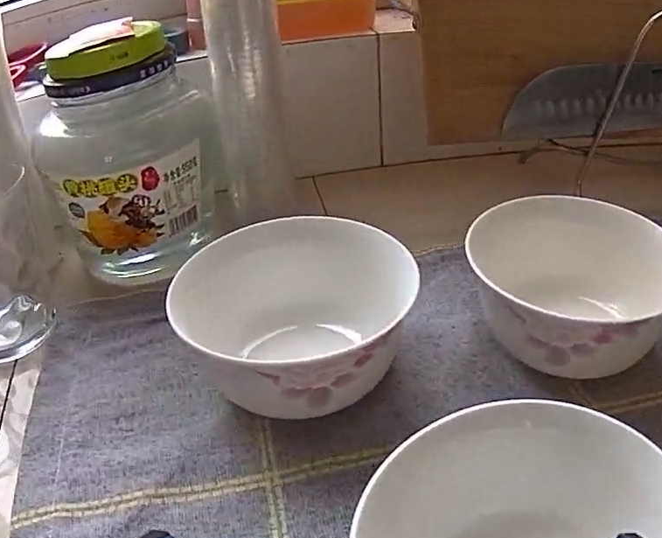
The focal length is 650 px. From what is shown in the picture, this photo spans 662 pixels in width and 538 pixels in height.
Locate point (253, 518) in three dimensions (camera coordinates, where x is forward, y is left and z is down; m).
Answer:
(0.241, 0.032, 0.096)

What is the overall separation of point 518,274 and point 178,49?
0.28 metres

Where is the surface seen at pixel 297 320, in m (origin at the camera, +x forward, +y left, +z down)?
(0.326, 0.017, 0.026)

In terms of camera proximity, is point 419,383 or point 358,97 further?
point 358,97

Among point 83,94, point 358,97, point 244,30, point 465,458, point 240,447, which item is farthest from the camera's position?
point 358,97

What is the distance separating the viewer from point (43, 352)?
34.3 centimetres

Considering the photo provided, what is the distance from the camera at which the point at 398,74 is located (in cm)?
46.7

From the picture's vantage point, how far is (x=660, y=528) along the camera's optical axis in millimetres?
171

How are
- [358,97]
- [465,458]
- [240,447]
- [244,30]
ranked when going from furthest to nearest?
[358,97], [244,30], [240,447], [465,458]

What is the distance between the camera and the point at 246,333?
316 mm

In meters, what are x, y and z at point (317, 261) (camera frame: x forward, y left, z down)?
(0.325, 0.007, -0.004)

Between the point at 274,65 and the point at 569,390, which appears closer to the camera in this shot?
the point at 569,390

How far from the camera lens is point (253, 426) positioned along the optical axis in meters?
0.28

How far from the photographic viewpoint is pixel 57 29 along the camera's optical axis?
1.646 feet

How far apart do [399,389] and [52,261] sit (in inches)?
9.55

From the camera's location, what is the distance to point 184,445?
27.3cm

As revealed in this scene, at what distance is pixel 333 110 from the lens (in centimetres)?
47.5

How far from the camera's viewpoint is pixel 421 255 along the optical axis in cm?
38.1

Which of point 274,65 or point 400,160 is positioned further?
point 400,160

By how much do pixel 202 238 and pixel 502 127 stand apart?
0.20 metres

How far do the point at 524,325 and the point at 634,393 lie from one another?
7.0 cm

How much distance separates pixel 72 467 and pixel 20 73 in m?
0.32
